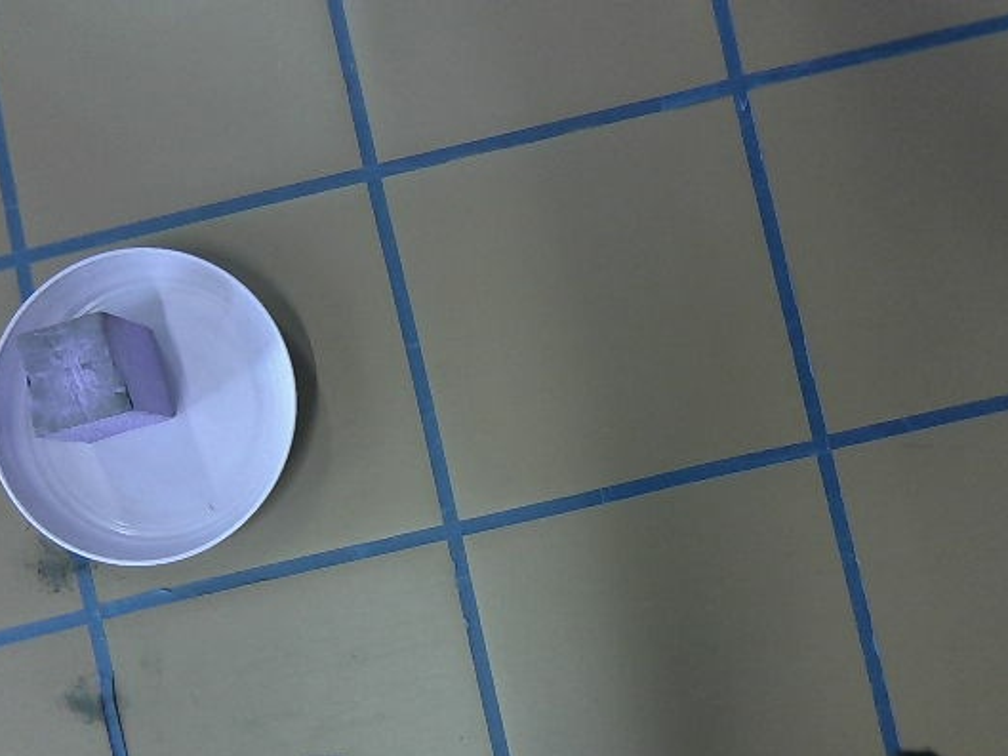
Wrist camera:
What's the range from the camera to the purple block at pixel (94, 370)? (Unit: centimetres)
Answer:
51
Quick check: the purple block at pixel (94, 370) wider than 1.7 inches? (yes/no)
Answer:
yes
